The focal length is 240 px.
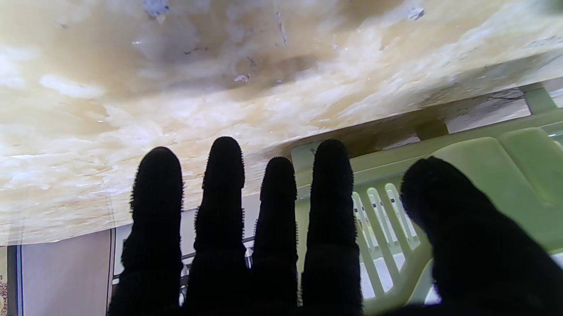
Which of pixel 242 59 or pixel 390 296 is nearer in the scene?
pixel 242 59

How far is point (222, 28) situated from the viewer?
0.11m

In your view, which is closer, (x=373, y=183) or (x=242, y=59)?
(x=242, y=59)

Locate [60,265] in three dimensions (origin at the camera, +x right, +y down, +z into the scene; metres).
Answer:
(-0.510, 0.261, 0.569)

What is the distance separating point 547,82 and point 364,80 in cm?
28.7

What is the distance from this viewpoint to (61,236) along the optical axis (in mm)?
553

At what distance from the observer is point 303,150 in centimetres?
29.6

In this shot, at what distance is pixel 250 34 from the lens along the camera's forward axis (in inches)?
4.46

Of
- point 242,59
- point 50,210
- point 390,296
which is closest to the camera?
point 242,59

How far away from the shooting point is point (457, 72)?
203mm

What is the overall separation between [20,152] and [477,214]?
0.822ft

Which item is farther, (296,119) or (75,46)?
(296,119)

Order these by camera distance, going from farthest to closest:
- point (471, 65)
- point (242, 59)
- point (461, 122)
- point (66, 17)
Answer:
point (461, 122) → point (471, 65) → point (242, 59) → point (66, 17)

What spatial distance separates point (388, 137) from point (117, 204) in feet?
1.42

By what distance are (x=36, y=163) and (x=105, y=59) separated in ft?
0.47

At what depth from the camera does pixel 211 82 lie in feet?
0.46

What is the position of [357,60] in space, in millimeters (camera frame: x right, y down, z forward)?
(54, -62, 153)

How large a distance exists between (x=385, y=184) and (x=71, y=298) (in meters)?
0.72

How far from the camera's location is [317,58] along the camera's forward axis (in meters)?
0.14

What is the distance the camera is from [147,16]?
0.09 meters

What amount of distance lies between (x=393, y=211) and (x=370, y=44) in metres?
0.17

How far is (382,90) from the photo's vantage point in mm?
202

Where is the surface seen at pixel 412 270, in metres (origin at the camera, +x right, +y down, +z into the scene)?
(0.133, 0.107, 0.225)
